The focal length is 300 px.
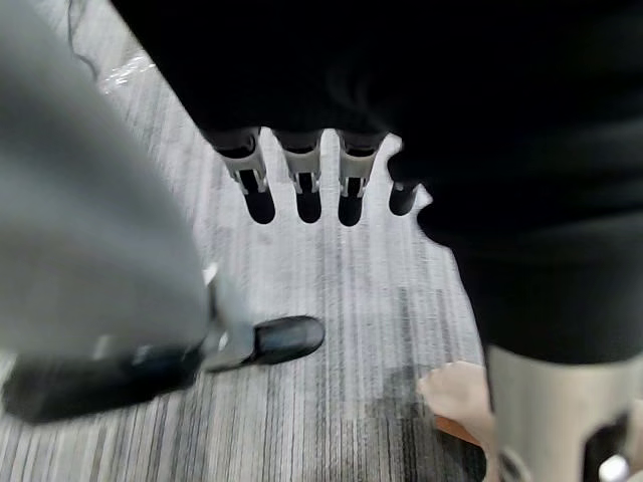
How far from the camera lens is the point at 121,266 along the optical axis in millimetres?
121

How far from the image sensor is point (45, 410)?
0.477 feet

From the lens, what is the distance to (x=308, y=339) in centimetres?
50.2

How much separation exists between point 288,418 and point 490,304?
1.671 feet

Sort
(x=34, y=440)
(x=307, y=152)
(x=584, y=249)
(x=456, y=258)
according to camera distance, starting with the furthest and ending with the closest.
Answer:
(x=34, y=440)
(x=307, y=152)
(x=456, y=258)
(x=584, y=249)

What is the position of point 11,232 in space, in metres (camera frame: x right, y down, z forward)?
(-0.089, -0.005, 0.084)

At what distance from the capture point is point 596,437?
0.268ft

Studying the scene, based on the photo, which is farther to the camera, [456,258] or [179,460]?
[179,460]

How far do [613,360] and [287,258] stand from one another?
20.89 inches

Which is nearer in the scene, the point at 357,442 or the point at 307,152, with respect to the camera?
the point at 307,152

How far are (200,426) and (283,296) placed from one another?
243 millimetres

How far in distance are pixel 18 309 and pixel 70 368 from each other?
52 millimetres

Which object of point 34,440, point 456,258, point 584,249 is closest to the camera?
point 584,249

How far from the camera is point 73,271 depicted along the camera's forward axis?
10.6cm

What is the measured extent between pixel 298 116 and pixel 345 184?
0.278ft

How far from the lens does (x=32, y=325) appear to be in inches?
4.03

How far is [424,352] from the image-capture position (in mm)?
537

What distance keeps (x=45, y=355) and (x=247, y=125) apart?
0.382ft

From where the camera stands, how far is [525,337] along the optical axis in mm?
76

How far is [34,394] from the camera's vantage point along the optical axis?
13.8cm

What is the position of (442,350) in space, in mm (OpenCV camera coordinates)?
(199, 178, 538)

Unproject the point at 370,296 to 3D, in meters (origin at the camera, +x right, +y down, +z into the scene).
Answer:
(0.076, 0.087, 0.569)

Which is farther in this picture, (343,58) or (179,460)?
(179,460)
